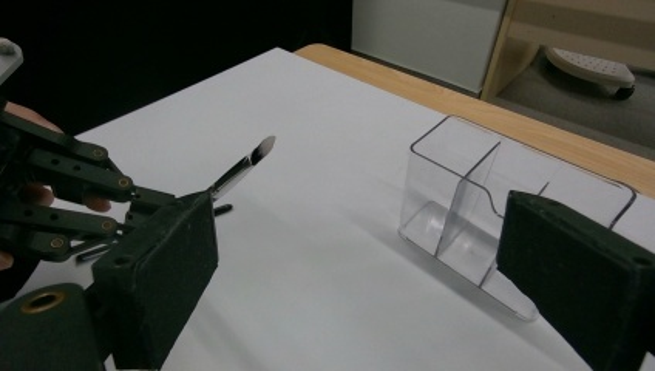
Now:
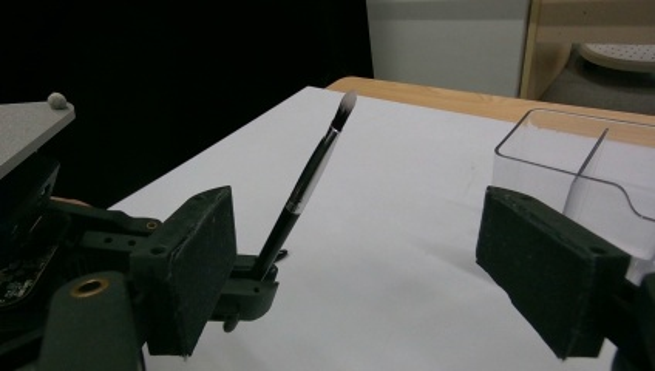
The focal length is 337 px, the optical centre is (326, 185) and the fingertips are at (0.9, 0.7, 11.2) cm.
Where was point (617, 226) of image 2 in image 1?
[483, 219]
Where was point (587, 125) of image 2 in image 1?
[486, 137]
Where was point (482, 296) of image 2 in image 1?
[389, 262]
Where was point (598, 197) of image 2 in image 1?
[474, 196]
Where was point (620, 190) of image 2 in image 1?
[487, 194]
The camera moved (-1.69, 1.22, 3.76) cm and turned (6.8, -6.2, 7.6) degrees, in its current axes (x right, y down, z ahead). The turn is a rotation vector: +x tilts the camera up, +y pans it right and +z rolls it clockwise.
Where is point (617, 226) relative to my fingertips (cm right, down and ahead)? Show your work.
Match in image 1: (483, 219)
Lens distortion: small
Without the rotation = (483, 219) rotated by (-6.8, 6.2, -7.6) degrees = (539, 238)
Parallax in x = 539 - 617 = -78 px
Pixels from centre = 539 - 326 = 213 px
Depth = (focal length * move right - pixels from centre * move ahead) / parallax = (337 * (-1.69) - 213 * 3.76) / (-78) = (-569.53 - 800.88) / (-78) = -1370.41 / (-78) = 17.6 cm
Right of the camera = (x - centre x) * depth / focal length = (617 - 326) * 17.6 / 337 = 15.2 cm
Down from the camera = (y - centre y) * depth / focal length = (226 - 185) * 17.6 / 337 = 2.1 cm
From the fingertips = (right, down, depth) - fingertips = (15.2, 2.1, 17.6) - (0.9, 0.7, 11.2) = (14.3, 1.4, 6.4) cm
Between the fingers? no
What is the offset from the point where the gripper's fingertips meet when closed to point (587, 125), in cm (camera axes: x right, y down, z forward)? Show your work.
Match in image 1: (486, 137)
Lens distortion: small
Without the rotation = (486, 137) rotated by (-6.8, 6.2, -7.6) degrees = (525, 152)
Parallax in x = 525 - 587 = -62 px
Pixels from centre = 525 - 326 = 199 px
Depth = (focal length * move right - pixels from centre * move ahead) / parallax = (337 * (-1.69) - 199 * 3.76) / (-62) = (-569.53 - 748.24) / (-62) = -1317.77 / (-62) = 21.3 cm
Right of the camera ~ 16.7 cm
Down from the camera ~ -3.8 cm
From the fingertips = (right, down, depth) - fingertips = (16.7, -3.8, 21.3) - (0.9, 0.7, 11.2) = (15.8, -4.5, 10.1) cm
Between the fingers? no
